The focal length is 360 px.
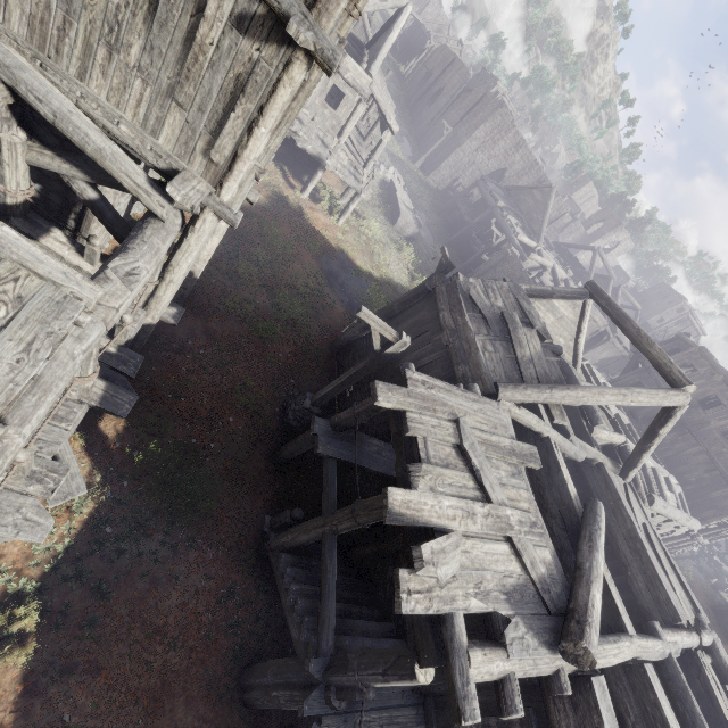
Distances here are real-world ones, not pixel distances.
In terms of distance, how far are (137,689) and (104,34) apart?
32.4ft

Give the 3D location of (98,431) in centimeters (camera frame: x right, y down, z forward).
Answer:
(-558, 142, 765)

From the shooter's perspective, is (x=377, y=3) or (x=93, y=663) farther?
(x=377, y=3)

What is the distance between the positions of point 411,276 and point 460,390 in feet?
55.6

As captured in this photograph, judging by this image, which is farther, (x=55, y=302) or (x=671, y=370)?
(x=671, y=370)

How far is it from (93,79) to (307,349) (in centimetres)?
904

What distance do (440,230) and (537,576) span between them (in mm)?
31898

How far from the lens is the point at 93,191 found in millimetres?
6332

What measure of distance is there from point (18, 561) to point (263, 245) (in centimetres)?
1160

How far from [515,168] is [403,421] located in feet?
137

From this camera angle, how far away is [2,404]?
3.36 metres

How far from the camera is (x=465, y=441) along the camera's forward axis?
668 centimetres

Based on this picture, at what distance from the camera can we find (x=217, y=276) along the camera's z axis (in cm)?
1190

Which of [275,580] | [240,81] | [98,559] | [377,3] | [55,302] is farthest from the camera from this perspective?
[377,3]

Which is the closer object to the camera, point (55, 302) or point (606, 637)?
point (55, 302)

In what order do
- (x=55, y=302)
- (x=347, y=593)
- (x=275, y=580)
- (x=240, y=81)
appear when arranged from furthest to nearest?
(x=275, y=580) > (x=347, y=593) > (x=240, y=81) > (x=55, y=302)

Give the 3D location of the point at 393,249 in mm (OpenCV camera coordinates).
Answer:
(1858, -7322, 23312)

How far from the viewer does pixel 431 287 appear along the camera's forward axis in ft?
38.7

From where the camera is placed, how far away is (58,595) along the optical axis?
6074 millimetres

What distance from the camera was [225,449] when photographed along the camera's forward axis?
9.34m

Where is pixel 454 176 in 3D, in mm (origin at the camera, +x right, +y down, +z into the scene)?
(9650, -19968, 38844)

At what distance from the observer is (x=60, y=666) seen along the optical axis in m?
5.70

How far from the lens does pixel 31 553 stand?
6.11 meters
